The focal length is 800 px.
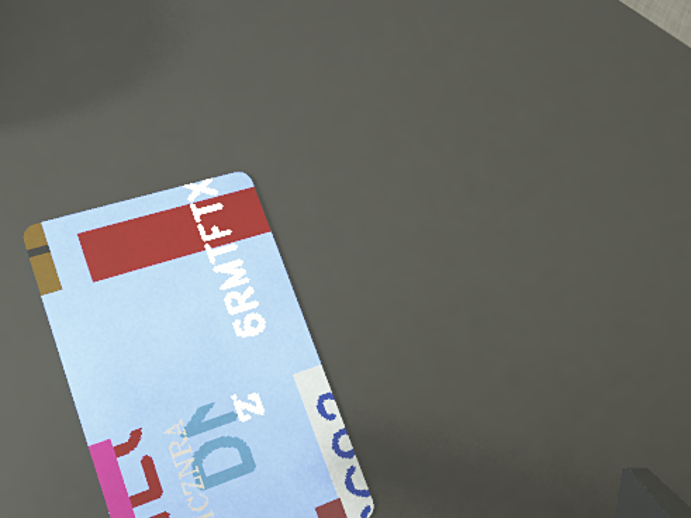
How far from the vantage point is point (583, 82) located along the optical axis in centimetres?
23.1

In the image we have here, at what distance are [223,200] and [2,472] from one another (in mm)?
77

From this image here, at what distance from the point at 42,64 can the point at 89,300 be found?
59 millimetres

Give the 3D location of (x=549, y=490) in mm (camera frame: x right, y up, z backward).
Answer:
(48, -55, -191)

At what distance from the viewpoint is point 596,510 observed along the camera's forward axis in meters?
0.192

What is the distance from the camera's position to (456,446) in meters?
0.188

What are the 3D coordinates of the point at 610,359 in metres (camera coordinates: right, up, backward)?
(0.067, -0.026, -0.206)

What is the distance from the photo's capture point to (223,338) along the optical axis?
0.589 ft

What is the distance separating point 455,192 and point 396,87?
0.105ft

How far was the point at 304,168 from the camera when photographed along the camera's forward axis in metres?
0.199

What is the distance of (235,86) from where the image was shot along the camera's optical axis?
201 millimetres

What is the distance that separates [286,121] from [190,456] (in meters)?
0.085

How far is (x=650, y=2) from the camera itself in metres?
1.198

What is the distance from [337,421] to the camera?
0.181 metres

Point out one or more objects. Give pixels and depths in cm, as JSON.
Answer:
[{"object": "card", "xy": [196, 384], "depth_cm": 17.5}]
